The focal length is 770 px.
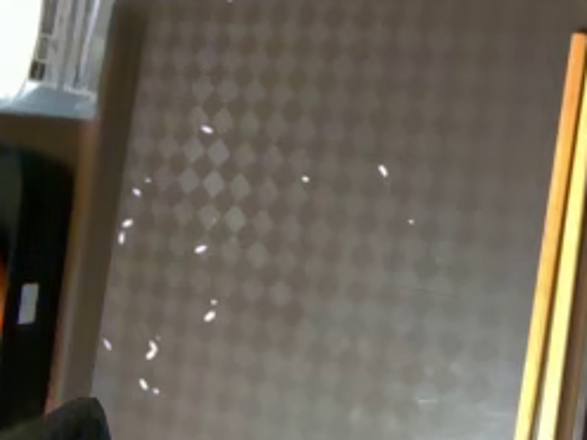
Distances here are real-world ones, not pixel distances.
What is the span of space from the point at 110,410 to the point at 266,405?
106 mm

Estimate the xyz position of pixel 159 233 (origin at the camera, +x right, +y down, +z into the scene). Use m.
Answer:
(-0.073, 0.007, 0.465)

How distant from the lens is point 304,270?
41.4 centimetres

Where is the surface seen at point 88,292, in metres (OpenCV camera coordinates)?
(-0.117, 0.042, 0.490)

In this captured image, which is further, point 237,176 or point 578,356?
point 237,176

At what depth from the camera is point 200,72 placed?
1.493 feet

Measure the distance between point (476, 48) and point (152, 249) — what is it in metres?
0.220

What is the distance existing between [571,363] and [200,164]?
0.762 feet

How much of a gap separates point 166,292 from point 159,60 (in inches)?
5.32

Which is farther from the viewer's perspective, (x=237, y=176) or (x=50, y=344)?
(x=50, y=344)

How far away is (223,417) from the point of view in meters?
0.437

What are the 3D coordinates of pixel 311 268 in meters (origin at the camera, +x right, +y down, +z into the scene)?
(0.011, 0.025, 0.412)

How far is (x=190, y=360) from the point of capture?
45.0 centimetres

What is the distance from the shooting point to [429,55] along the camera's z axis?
38.1 cm

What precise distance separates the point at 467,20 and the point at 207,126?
0.532ft

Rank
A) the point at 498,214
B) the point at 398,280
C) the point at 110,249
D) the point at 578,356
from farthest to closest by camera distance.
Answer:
the point at 110,249 > the point at 398,280 > the point at 498,214 > the point at 578,356

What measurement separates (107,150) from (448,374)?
0.247 meters

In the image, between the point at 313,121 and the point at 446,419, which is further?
the point at 313,121

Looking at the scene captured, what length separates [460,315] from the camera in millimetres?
367

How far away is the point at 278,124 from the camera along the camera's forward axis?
1.399 feet

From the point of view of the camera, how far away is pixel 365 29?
0.400 metres

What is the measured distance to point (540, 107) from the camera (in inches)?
13.73

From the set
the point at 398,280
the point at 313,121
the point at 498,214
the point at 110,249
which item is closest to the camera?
the point at 498,214
